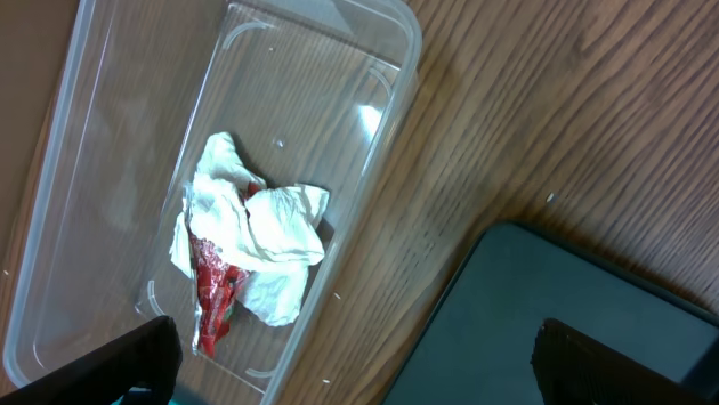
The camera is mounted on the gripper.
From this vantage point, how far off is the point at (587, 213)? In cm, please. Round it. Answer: 24cm.
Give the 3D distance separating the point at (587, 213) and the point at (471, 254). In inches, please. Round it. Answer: 3in.
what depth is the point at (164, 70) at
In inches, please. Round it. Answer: 11in.
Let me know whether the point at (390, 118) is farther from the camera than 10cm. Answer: Yep.
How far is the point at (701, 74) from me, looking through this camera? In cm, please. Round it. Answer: 21cm.
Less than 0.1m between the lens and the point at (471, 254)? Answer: Nope.
